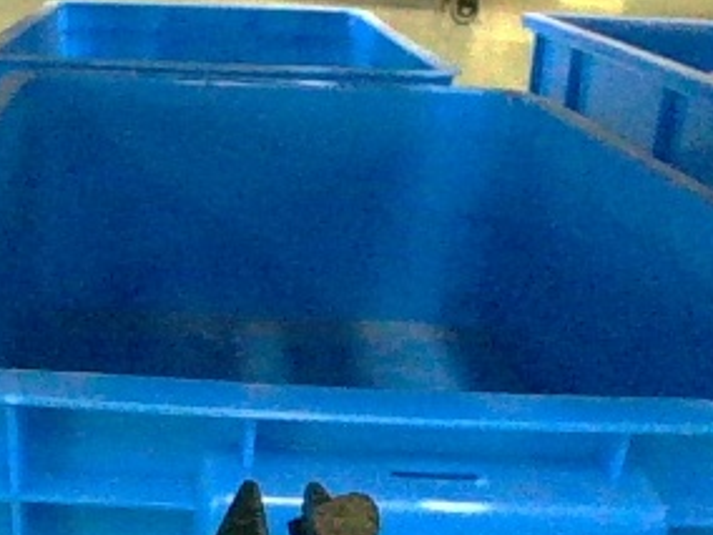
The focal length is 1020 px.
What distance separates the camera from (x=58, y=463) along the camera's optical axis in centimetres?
21.7

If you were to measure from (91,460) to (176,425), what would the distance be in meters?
0.022

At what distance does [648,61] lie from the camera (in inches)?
31.85

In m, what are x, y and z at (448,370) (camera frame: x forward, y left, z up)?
(0.615, -0.052, -0.062)

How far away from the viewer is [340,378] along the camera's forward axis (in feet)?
1.957

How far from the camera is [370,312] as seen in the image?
66.7 centimetres

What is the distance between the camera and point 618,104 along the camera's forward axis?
2.862 ft

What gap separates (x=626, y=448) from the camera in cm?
23.3

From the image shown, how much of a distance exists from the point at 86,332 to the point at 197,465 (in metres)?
0.406

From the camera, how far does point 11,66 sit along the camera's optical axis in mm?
616

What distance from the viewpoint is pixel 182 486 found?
0.222m

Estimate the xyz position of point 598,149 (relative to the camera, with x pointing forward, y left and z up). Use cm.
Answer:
(52.1, -11.6, 5.7)

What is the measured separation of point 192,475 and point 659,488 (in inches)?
4.23

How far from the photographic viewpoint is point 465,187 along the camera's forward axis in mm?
644

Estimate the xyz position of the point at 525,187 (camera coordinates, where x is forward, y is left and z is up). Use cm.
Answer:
(61.0, -9.5, 4.6)
